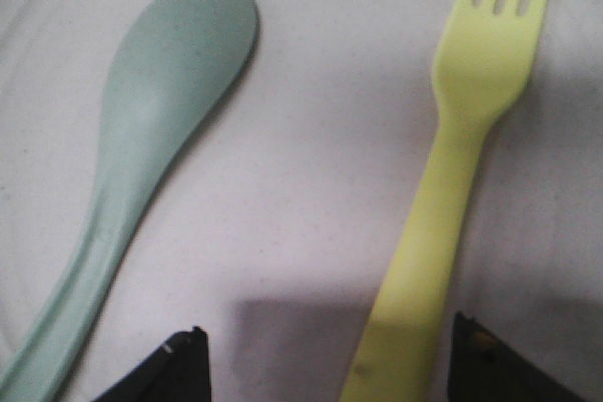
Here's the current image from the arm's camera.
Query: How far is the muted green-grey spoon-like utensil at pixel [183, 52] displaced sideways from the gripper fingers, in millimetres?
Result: Left: 40 mm
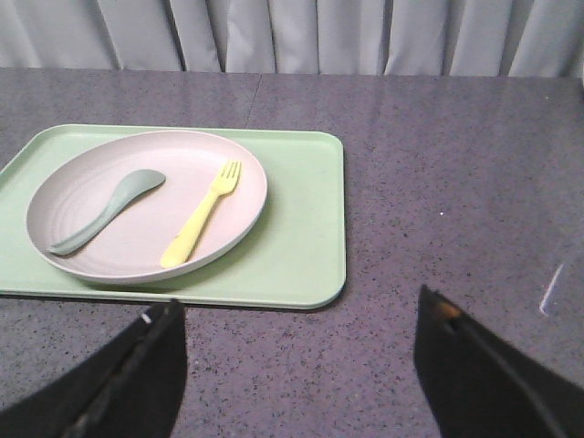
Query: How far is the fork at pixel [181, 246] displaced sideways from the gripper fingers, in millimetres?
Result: Left: 106 mm
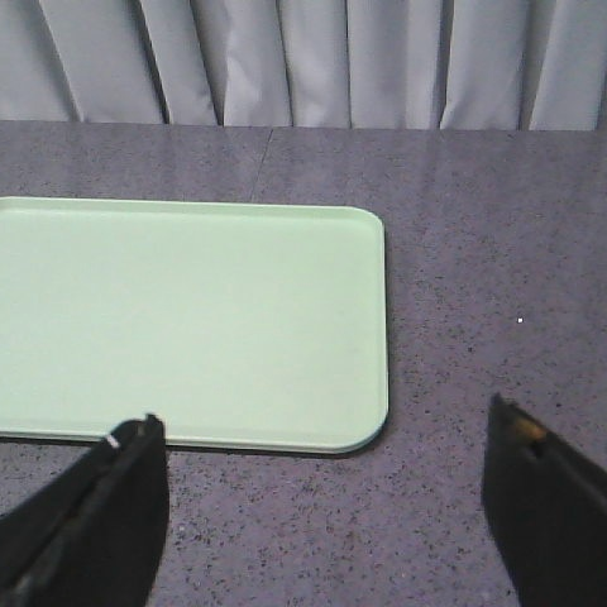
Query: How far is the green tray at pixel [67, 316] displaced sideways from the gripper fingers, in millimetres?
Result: Left: 183 mm
